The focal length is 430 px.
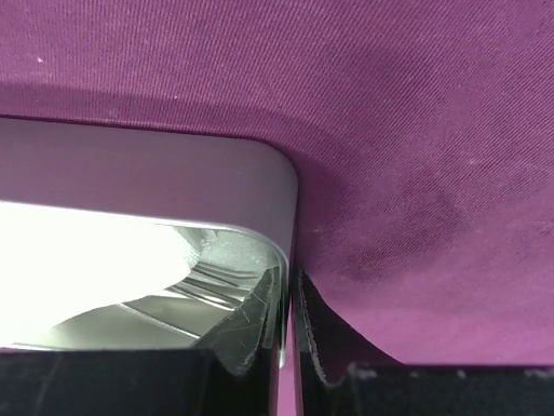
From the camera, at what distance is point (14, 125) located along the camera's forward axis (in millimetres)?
109

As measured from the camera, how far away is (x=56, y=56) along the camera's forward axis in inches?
3.79

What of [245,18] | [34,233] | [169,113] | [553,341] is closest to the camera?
[245,18]

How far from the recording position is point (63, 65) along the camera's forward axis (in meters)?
0.098

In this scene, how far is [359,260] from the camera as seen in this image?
0.140 m

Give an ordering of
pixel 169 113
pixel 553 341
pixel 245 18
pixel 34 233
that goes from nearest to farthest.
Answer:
pixel 245 18
pixel 169 113
pixel 34 233
pixel 553 341

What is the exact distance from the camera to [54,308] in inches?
5.60

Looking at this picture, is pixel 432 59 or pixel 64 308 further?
pixel 64 308

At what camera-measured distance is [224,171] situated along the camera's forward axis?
0.099m

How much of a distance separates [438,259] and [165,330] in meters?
0.105

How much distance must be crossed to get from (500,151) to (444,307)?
7.6cm

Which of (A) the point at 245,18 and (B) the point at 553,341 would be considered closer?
(A) the point at 245,18

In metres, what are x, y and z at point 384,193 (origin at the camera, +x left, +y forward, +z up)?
(-0.029, 0.115, 0.004)

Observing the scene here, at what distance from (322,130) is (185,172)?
0.110 ft

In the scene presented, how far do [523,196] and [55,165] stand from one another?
116 mm

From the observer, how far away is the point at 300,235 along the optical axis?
13.3 cm

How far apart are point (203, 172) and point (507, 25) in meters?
0.068

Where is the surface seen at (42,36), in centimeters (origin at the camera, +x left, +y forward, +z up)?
(5.0, 9.3, 3.6)

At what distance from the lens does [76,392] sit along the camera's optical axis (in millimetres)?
32

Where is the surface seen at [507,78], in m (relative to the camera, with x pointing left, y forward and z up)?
(-0.047, 0.085, 0.026)

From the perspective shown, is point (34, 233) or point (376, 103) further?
point (34, 233)

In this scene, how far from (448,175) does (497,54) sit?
1.29 inches

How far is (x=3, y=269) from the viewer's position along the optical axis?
0.438 ft
